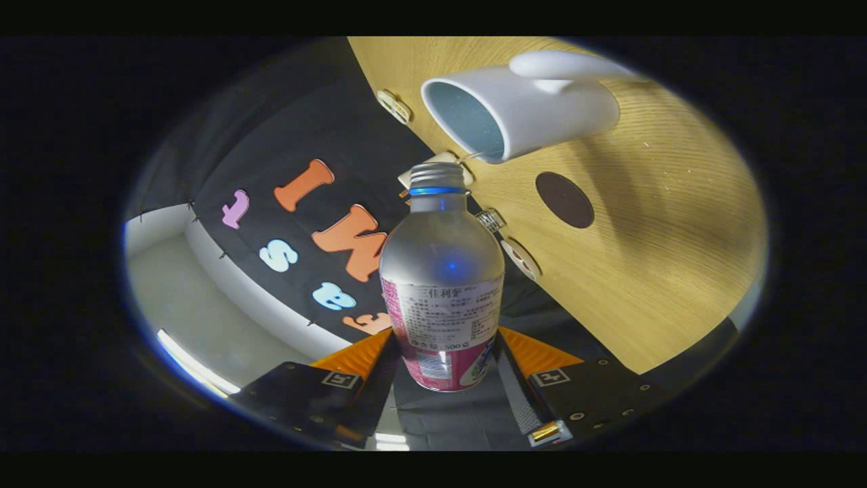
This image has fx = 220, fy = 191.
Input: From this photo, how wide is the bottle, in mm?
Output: 57 millimetres
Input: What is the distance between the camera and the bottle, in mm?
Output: 89 millimetres
